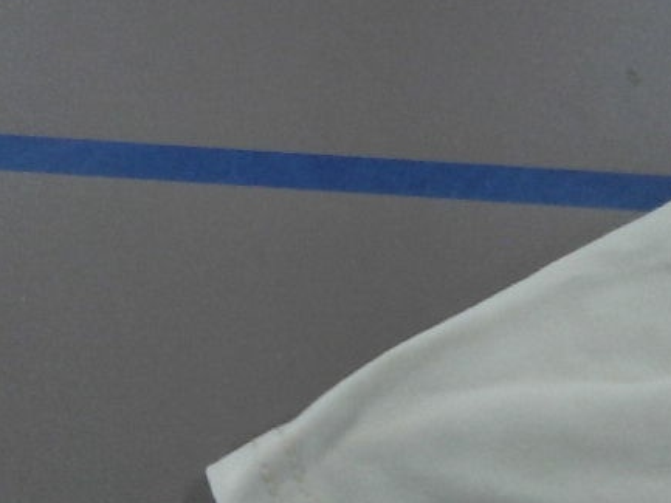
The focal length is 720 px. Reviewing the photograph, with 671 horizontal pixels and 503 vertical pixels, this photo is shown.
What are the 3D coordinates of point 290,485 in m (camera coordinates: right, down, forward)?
(-0.010, 0.051, 0.159)

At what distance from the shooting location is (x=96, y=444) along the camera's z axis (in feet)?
0.536

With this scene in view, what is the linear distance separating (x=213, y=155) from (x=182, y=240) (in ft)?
0.078

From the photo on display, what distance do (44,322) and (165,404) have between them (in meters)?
0.036

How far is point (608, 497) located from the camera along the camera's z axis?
0.161 m

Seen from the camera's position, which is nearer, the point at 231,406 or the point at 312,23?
the point at 231,406

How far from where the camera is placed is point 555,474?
0.162m

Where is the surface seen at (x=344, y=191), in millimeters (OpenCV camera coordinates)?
(2, -15, 181)

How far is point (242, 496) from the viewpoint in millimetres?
157

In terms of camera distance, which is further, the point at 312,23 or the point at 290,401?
the point at 312,23

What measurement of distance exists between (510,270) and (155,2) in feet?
0.389

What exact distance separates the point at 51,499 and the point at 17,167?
8.1 centimetres

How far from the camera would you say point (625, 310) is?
0.568ft

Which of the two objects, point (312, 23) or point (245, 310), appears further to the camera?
point (312, 23)

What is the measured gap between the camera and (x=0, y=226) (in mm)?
176

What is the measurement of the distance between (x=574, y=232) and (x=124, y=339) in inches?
4.40

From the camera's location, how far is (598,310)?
6.81 inches

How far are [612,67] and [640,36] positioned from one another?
0.013 m

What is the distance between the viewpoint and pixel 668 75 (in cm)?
19.2

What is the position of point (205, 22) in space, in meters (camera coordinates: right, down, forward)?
(-0.035, -0.063, 0.192)

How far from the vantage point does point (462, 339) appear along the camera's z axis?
17.0cm
